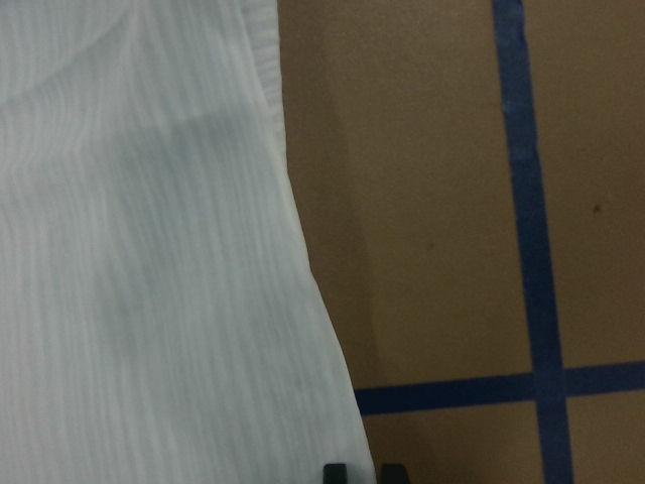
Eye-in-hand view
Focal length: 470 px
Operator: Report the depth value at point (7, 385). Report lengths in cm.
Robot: 17.1 cm
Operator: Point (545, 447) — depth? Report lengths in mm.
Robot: 157 mm
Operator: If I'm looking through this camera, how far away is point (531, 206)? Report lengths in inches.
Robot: 6.0 in
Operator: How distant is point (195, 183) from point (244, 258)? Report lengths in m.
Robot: 0.031 m
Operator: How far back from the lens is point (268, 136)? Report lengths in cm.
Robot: 15.9 cm
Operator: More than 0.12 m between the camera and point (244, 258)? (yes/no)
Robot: yes
